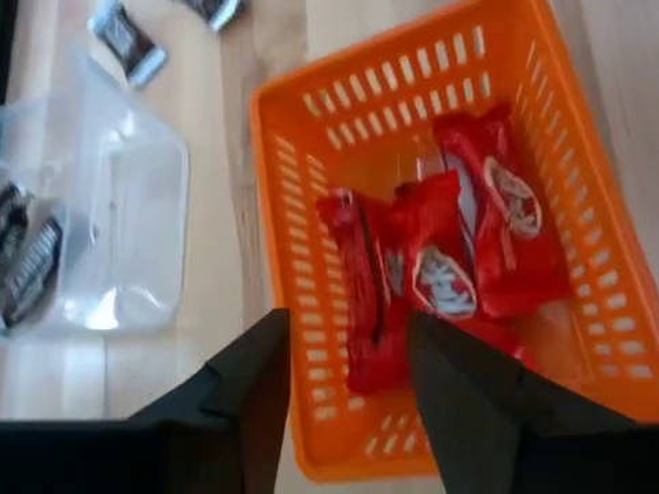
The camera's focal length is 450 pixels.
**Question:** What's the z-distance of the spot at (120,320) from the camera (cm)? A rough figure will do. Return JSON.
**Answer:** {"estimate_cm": 26}

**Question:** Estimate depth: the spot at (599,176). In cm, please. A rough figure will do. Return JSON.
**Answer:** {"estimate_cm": 13}

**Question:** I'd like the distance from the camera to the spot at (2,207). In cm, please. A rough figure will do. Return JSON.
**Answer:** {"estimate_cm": 29}

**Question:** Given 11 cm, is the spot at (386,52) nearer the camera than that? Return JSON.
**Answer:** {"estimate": false}

